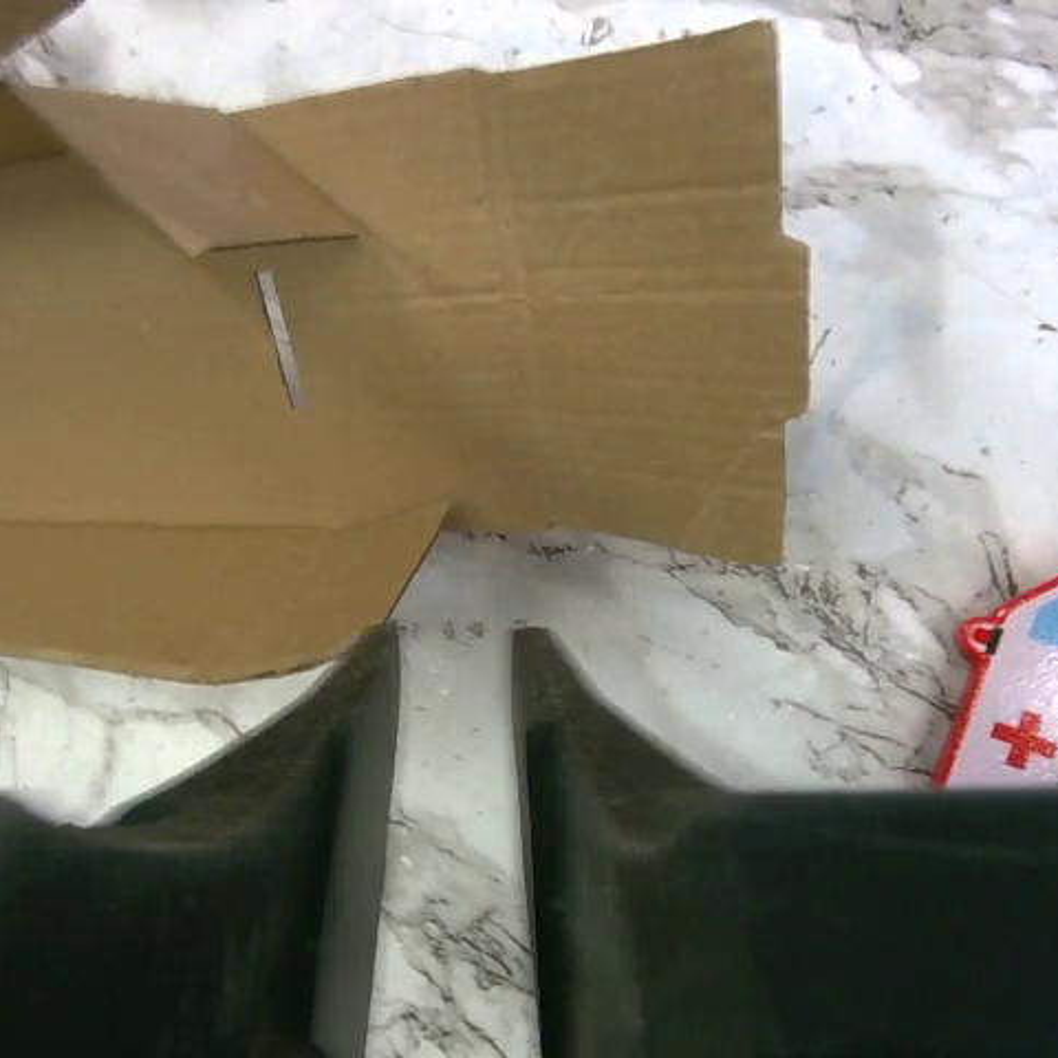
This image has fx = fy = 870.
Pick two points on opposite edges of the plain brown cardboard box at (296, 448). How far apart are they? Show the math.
Real size ≈ 10.3 cm
Edge pixels: (296, 102), (296, 664)
Size in the image = 664 − 102 = 562 px
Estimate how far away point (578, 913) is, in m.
0.06
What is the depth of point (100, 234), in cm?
18.7
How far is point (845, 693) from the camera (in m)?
0.21
